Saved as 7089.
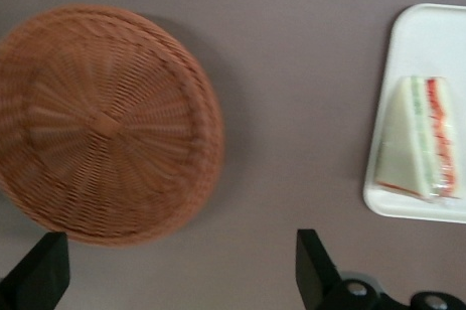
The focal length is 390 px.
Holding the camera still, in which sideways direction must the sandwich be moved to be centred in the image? left
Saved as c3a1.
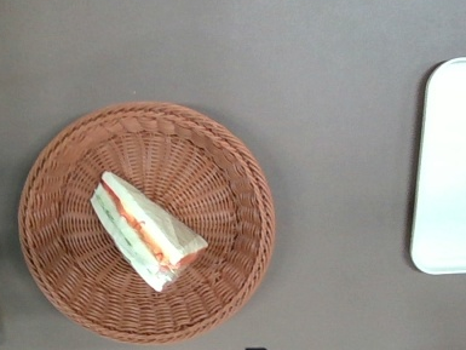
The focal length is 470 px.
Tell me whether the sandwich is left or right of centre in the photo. left
